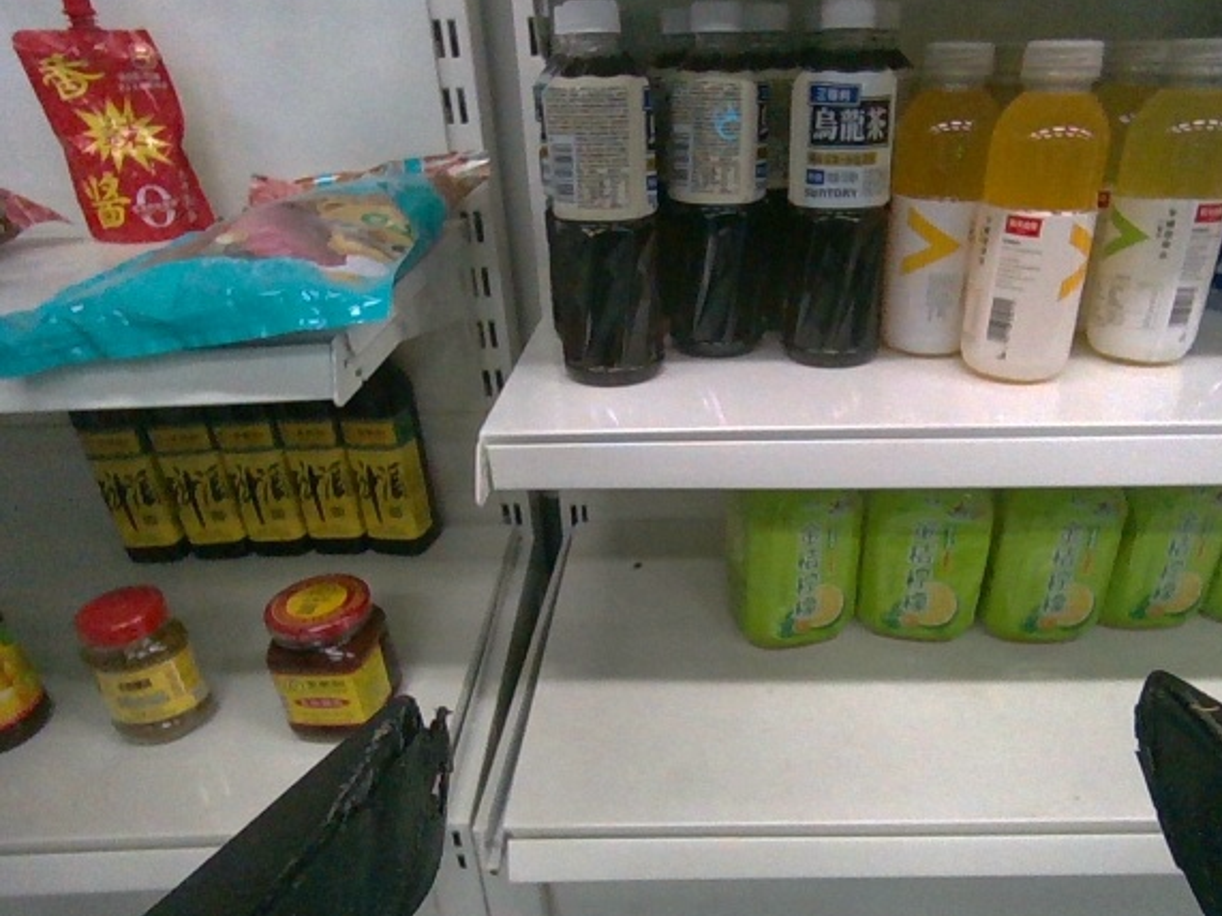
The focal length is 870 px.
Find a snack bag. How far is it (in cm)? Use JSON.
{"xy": [101, 84], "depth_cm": 66.2}
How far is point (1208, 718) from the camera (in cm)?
8.8
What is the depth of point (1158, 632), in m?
0.740
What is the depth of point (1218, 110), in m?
0.498
